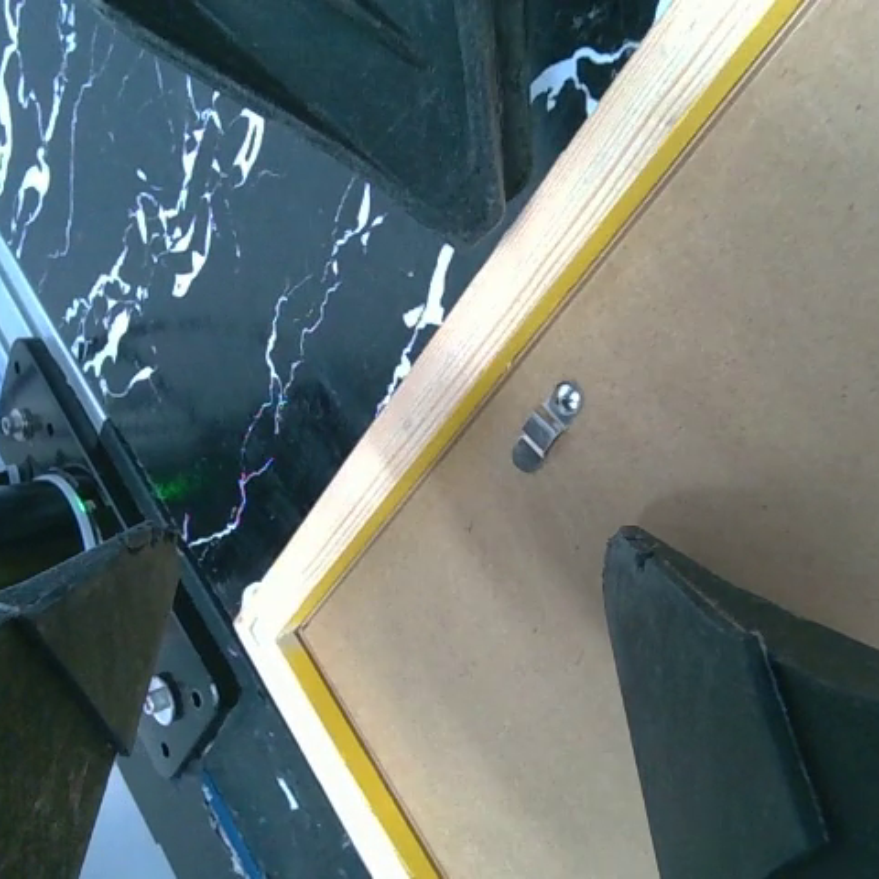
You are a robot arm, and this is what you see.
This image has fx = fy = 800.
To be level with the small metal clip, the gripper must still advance 0.028 metres.
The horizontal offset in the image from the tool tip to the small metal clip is 0.034 metres to the right.
